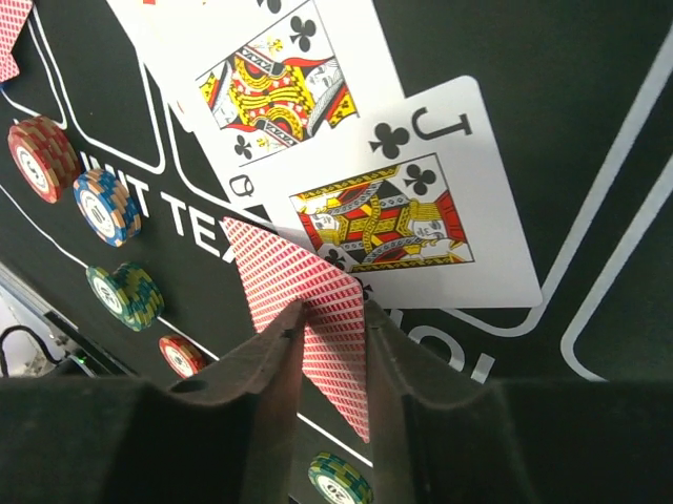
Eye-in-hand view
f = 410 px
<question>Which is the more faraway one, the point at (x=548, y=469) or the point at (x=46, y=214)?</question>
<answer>The point at (x=46, y=214)</answer>
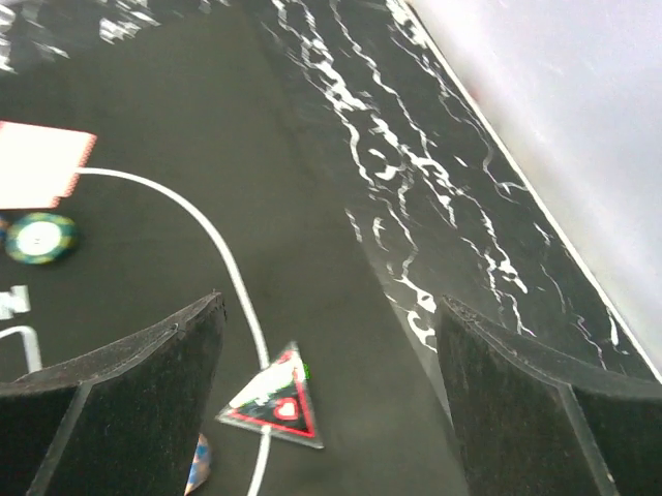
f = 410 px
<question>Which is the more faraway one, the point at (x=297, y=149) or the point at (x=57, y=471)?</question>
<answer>The point at (x=297, y=149)</answer>
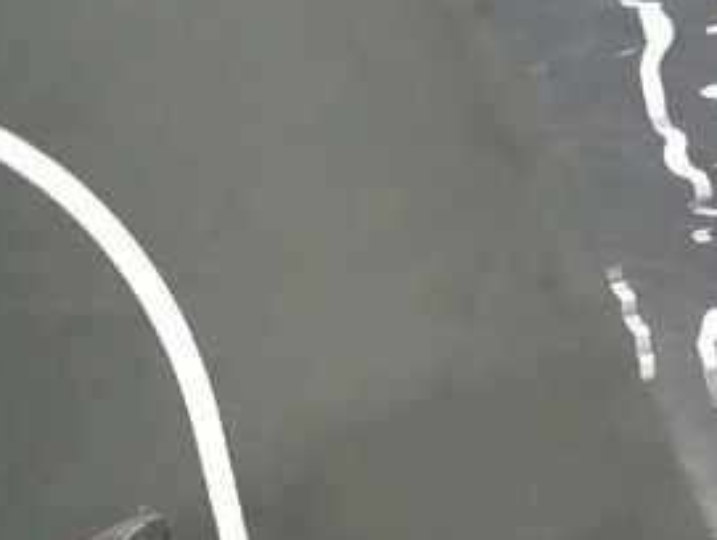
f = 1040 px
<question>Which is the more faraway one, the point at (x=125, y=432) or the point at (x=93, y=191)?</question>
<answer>The point at (x=93, y=191)</answer>
